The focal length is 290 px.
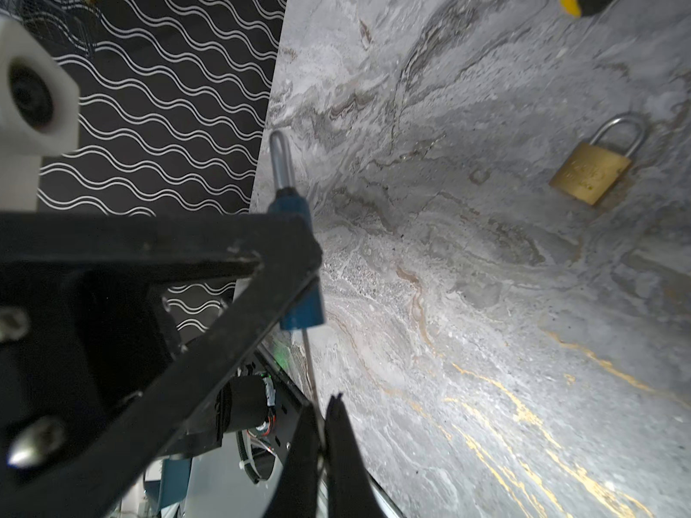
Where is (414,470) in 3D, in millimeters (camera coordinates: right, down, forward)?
(51, 151, 229)

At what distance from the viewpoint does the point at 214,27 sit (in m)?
0.544

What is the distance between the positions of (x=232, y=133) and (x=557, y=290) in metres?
0.618

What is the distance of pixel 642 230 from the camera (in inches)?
5.96

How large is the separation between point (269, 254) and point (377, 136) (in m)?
0.269

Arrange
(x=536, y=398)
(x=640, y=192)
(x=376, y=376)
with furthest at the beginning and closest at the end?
1. (x=376, y=376)
2. (x=536, y=398)
3. (x=640, y=192)

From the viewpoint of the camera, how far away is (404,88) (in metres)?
0.283

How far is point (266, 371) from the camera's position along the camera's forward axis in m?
0.409

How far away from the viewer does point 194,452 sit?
0.988 feet

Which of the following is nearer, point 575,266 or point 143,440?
point 143,440

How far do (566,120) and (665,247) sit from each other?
0.265 ft

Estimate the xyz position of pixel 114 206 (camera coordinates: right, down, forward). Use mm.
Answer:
(-420, -90, 491)

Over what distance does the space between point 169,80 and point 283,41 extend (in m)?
0.228

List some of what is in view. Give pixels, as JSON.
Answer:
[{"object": "key", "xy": [309, 359]}]

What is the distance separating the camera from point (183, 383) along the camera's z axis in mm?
58

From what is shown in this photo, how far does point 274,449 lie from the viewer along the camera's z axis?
37.4cm

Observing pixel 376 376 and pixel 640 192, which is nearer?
pixel 640 192

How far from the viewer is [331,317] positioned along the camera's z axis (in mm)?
328
